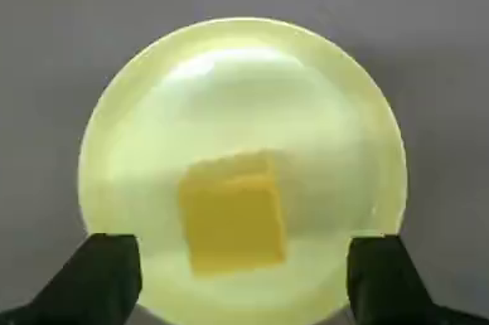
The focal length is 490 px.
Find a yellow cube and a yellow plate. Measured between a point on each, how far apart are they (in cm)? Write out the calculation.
Yellow cube: at (231, 213), depth ≈ 23.8 cm
Yellow plate: at (233, 86), depth ≈ 28.4 cm
Offset in the image plane ≈ 6.3 cm
Depth offset = 28.4 − 23.8 = 4.6 cm
Straight-line distance = √(offset in the image plane² + depth offset²) = √(6.3² + 4.6²) = 7.8 cm
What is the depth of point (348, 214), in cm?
28.9
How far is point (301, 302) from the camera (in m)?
0.286
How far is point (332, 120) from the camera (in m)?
0.285
